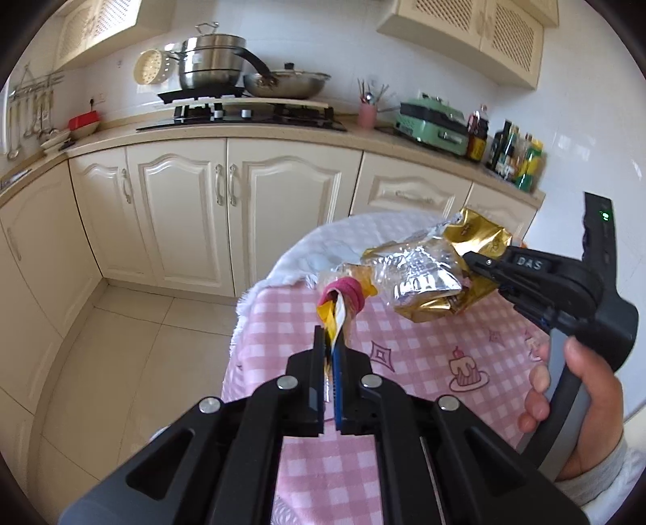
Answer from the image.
Q1. in the picture how much farther away the white cloth near (335, 246) is than the pink checked tablecloth near (424, 347)
A1. 10.6 centimetres

Q2. in the picture how much farther away the spot at pixel (326, 267) is than the bag near (432, 263)
A2. 9.0 centimetres

Q3. in the picture how much farther away the green appliance near (436, 121) is than the spot at pixel (293, 431)
A3. 64.0 centimetres

Q4. in the picture how much farther away the spot at pixel (412, 91) is than the spot at pixel (283, 73)
A4. 32.6 centimetres

